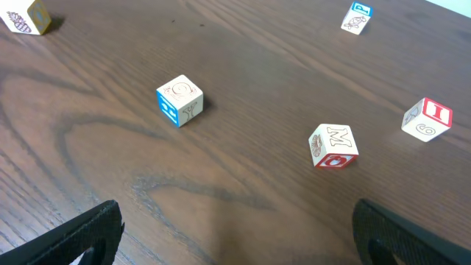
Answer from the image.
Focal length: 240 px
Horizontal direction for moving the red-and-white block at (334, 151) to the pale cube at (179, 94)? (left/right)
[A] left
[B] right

A

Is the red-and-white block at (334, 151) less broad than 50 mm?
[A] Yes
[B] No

A

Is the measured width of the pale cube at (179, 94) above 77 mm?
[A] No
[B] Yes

A

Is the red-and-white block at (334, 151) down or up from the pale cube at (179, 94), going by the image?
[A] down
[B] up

A

